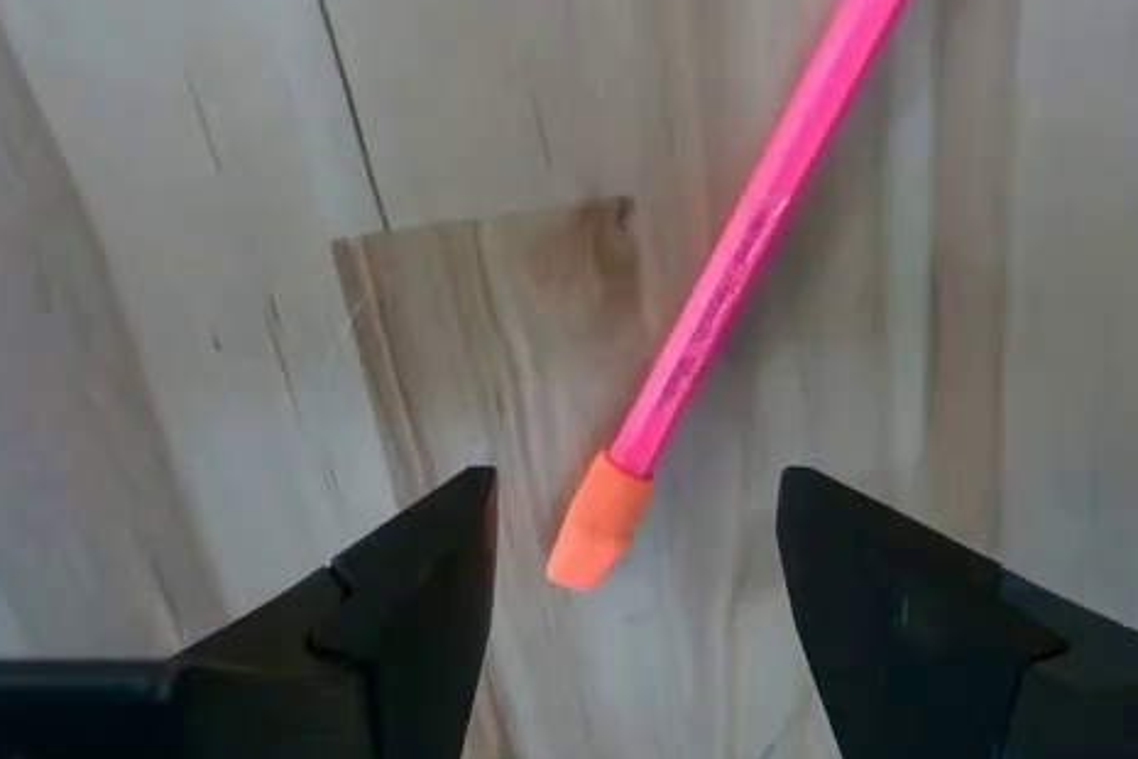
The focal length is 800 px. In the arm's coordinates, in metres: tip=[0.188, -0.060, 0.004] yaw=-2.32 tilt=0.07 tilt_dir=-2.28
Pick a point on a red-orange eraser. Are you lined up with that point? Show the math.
Red-orange eraser: pixel (610, 498)
Spot straight below the gripper: (635, 446)
Offset right in the image ≈ -0.004 m
Offset up in the image ≈ -0.010 m
Image right, in the arm's axes = (cos(yaw), sin(yaw)) = (cos(-2.32), sin(-2.32)) = (-0.681, -0.732)
Image up, in the arm's axes = (-sin(yaw), cos(yaw)) = (0.732, -0.681)
Move = offset right × image right + offset up × image up = -0.004 × (-0.681, -0.732) + (-0.010) × (0.732, -0.681) = (-0.005, 0.010) m
Target = tip + move = (0.188, -0.060) + (-0.005, 0.010) = (0.183, -0.050) m
Distance to move = √((-0.005)² + 0.010²) = 0.011 m
Lined up (within 0.02 m)? 0.011 < 0.02, so yes
